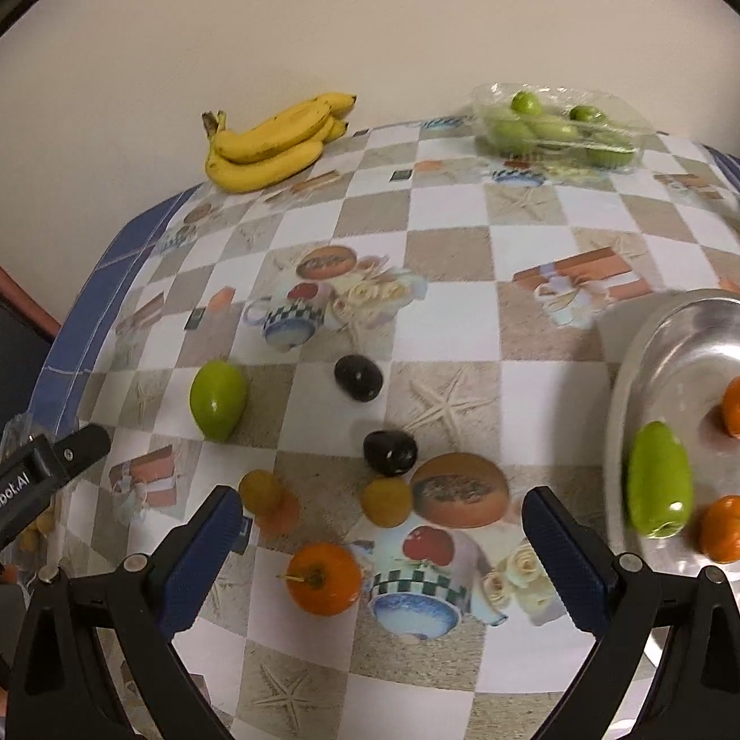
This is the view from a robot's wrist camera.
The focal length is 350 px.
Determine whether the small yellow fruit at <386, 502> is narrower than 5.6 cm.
yes
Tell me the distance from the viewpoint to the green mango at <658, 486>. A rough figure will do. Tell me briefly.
12 cm or so.
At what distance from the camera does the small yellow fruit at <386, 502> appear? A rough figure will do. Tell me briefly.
Depth: 16 cm.
